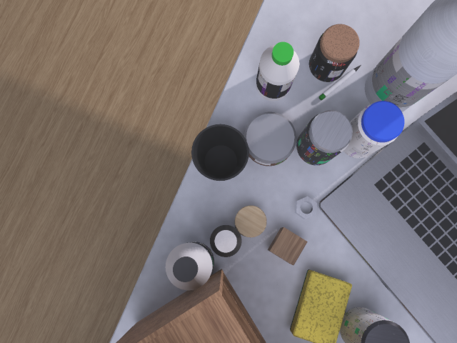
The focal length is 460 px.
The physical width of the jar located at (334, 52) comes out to 6.0 centimeters.
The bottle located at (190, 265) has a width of 6.2 centimeters.
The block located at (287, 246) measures 4.6 centimeters across.
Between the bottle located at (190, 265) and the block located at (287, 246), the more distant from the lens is the block.
